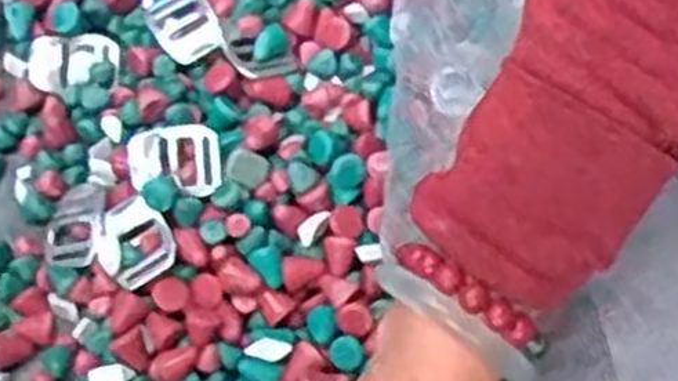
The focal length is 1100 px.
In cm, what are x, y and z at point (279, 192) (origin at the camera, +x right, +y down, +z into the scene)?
(-2.5, 0.1, 46.0)

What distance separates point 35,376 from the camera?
43.8 centimetres

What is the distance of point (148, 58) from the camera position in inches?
19.56

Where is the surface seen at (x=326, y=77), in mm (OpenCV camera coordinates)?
(-6, -49, 488)

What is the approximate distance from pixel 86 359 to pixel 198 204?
0.08m

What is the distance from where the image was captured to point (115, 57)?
50.9 centimetres

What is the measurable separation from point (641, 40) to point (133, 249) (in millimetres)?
228

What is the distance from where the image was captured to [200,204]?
46.1 cm

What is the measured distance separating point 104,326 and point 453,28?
7.65 inches

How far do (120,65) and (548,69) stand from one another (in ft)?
0.78

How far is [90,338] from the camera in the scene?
45.1 centimetres

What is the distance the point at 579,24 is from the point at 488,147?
0.150ft

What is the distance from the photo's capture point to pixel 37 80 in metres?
0.50

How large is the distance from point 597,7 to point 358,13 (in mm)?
190

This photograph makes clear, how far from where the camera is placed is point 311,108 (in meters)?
0.48

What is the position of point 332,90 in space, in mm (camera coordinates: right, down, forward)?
(-3, -43, 480)

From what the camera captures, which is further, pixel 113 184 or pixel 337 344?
pixel 113 184

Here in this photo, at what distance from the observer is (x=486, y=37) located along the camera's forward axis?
47.4cm

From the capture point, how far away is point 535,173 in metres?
0.33
